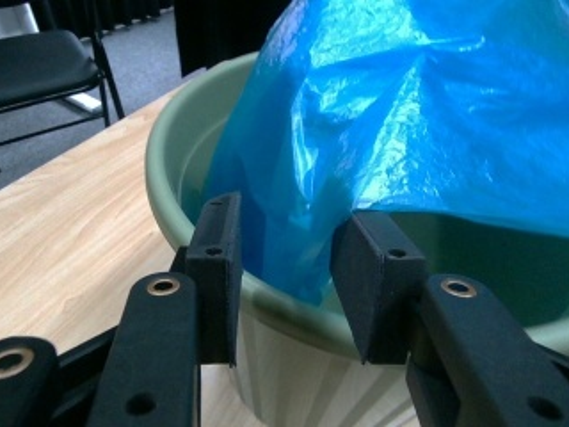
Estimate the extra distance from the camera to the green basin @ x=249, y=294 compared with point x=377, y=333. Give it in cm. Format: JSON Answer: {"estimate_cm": 2.3}
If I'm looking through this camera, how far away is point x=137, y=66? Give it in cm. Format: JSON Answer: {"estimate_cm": 196.3}
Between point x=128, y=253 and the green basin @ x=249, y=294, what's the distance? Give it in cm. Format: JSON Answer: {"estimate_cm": 30.1}
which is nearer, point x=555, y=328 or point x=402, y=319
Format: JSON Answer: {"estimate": "point x=402, y=319"}
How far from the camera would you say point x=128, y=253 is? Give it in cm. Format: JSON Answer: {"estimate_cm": 36.9}
